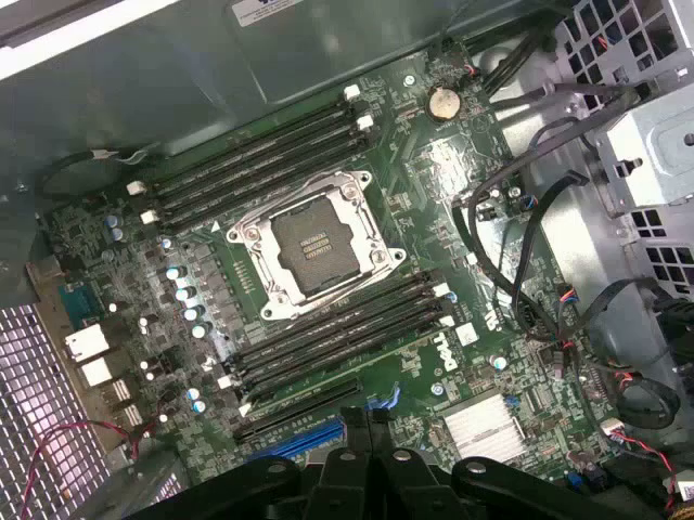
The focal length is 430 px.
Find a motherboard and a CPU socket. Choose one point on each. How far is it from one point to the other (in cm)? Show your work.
Motherboard: at (275, 276), depth ≈ 28.5 cm
CPU socket: at (317, 248), depth ≈ 28.3 cm
Gap in the image plane ≈ 3.3 cm
Depth gap = 28.5 - 28.3 = 0.2 cm
Distance = √(gap in the image plane² + depth gap²) = √(3.3² + 0.2²) = 3.3 cm
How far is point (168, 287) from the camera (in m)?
0.285
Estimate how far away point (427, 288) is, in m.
0.286
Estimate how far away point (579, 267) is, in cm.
28.9
